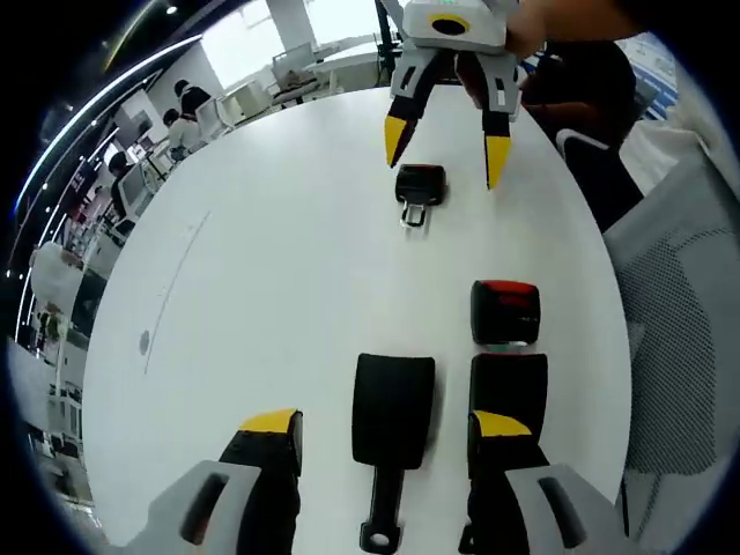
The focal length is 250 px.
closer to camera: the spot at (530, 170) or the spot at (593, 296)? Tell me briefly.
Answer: The spot at (593, 296) is in front.
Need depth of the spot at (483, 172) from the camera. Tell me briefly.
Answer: It's roughly 251 mm from the lens.
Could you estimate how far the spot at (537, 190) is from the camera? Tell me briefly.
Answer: 229 mm or so.
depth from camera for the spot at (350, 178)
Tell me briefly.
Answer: I'd say 280 mm.
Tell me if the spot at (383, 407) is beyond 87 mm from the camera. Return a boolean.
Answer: True
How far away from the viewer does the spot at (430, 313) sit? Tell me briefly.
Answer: About 188 mm.
